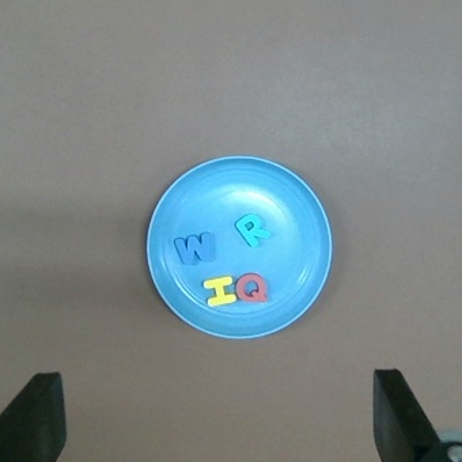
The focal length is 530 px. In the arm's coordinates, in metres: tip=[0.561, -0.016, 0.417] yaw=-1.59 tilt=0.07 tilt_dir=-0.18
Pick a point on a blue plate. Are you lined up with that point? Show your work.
Blue plate: at (241, 239)
Where the gripper would land: (236, 224)
Offset right in the image ≈ 0.005 m
Offset up in the image ≈ -0.017 m
Image right, in the arm's axes = (cos(yaw), sin(yaw)) = (cos(-1.59), sin(-1.59)) = (-0.019, -1.000)
Image up, in the arm's axes = (-sin(yaw), cos(yaw)) = (1.000, -0.019)
Move = offset right * image right + offset up * image up = 0.005 * (-0.019, -1.000) + (-0.017) * (1.000, -0.019) = (-0.017, -0.005) m
Target = tip + move = (0.561, -0.016) + (-0.017, -0.005) = (0.544, -0.021) m
Distance to move = sqrt((-0.017)^2 + (-0.005)^2) = 0.018 m
Lined up (within 0.02 m)? 0.018 < 0.02, so yes
